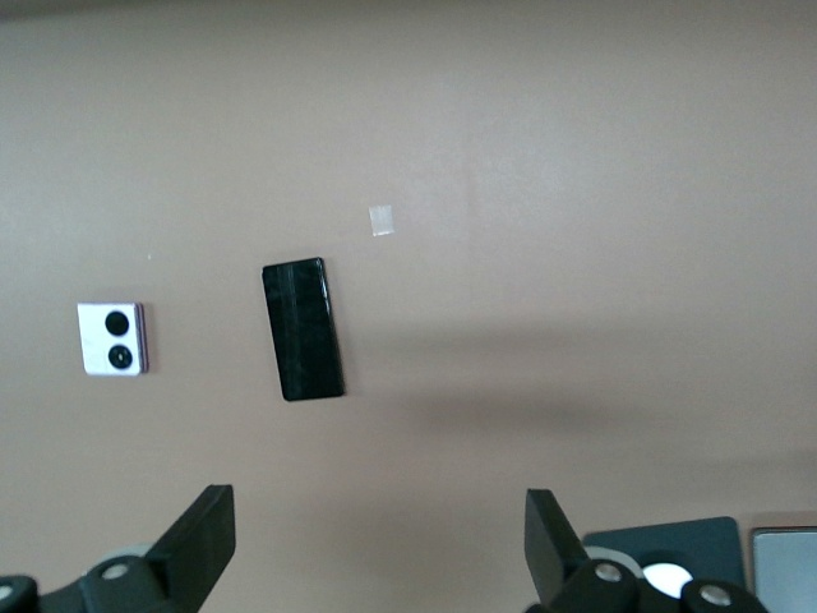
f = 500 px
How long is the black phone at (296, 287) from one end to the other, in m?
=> Approximately 0.154 m.
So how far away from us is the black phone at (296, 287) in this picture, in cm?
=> Approximately 54.5 cm.
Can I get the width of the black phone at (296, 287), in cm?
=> Approximately 7.3 cm.
